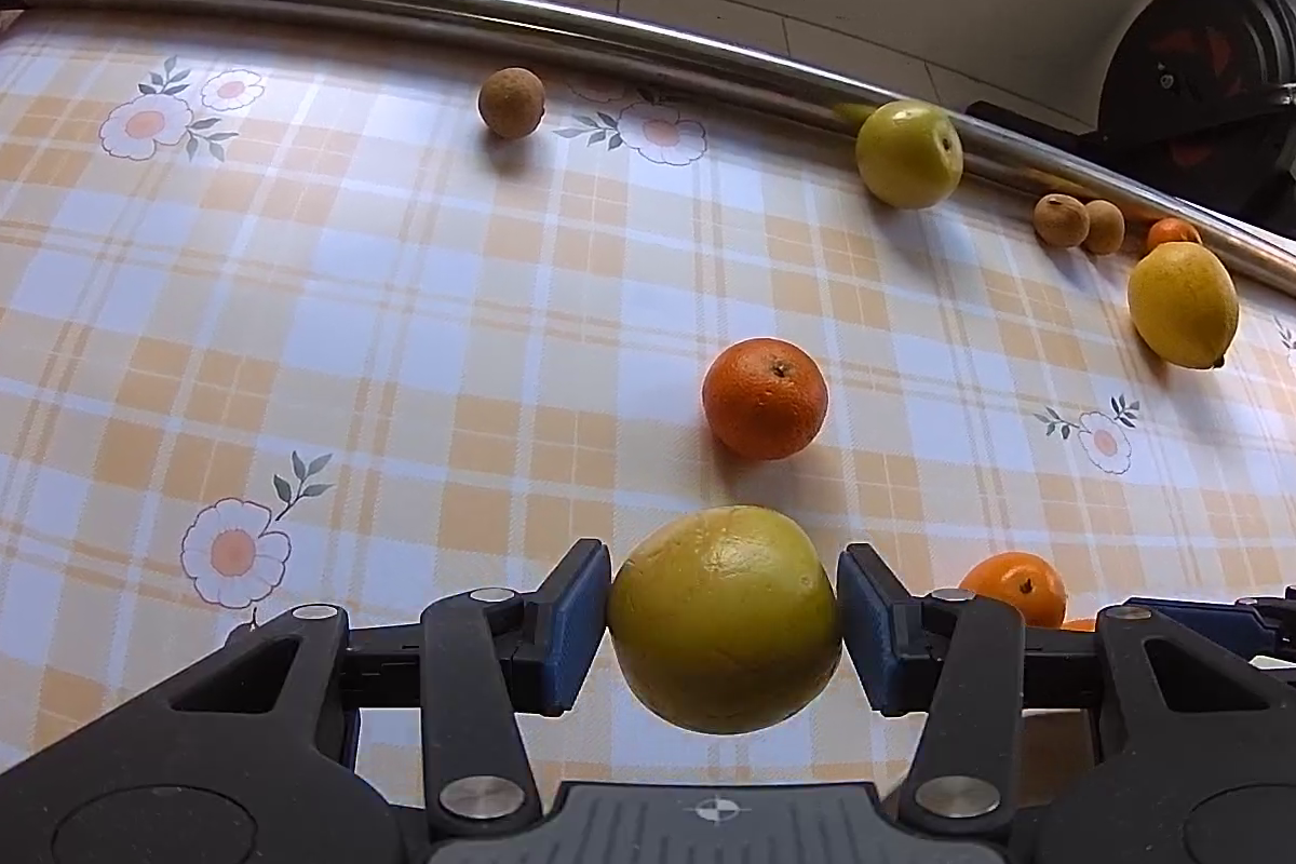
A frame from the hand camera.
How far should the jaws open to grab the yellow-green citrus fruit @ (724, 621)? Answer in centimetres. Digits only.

4

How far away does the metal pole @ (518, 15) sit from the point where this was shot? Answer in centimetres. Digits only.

31

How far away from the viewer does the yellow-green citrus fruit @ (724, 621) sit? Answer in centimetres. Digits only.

13

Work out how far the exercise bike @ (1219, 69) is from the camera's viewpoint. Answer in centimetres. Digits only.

105

